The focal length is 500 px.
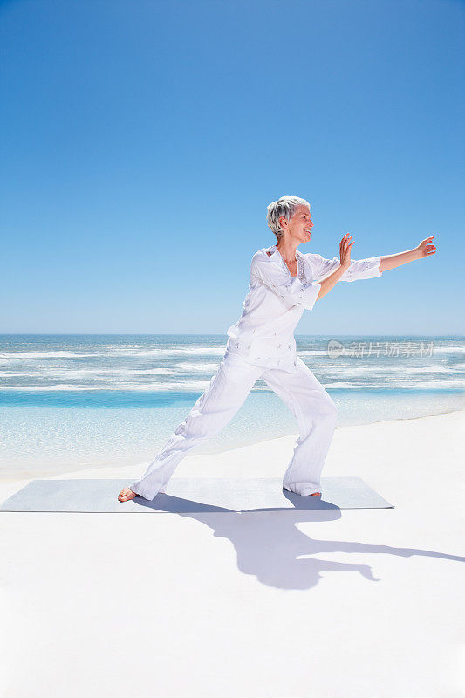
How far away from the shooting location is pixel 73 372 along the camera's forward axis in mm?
15680

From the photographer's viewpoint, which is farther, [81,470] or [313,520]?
[81,470]

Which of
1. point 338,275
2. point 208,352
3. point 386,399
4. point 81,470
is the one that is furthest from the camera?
point 208,352

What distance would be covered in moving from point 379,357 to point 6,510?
22.8 metres

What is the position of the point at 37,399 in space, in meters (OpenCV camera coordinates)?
(-3.62, 0.93, 9.31)

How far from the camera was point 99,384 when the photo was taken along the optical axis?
12.0m

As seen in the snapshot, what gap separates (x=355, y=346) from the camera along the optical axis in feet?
128

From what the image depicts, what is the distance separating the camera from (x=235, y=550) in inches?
94.0

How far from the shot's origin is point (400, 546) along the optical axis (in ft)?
8.00

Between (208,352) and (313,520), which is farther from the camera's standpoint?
(208,352)

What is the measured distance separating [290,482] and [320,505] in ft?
1.07

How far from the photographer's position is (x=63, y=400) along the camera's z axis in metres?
9.04

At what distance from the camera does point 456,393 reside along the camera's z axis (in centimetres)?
1032

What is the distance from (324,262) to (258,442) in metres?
2.54

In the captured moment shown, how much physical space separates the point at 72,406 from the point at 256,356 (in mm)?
6153

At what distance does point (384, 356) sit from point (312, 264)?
22582 mm

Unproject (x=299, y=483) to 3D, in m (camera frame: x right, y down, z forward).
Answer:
(0.44, 0.88, 3.28)

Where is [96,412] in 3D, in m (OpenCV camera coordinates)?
(-2.09, 0.97, 7.70)

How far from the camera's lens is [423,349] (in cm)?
3384

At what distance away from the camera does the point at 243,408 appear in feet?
26.2

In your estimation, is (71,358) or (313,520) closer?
(313,520)

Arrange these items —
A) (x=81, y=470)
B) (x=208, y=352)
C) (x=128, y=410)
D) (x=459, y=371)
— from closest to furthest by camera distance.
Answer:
(x=81, y=470) < (x=128, y=410) < (x=459, y=371) < (x=208, y=352)

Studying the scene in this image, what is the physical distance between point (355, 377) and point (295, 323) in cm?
1129
